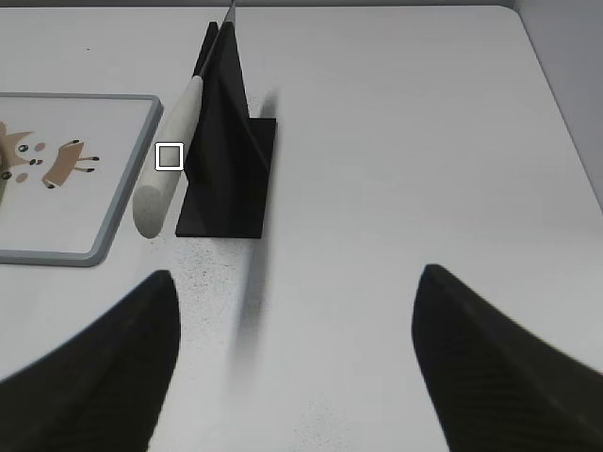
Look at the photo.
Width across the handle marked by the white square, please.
about 2.2 cm
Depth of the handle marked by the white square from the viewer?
about 27.6 cm
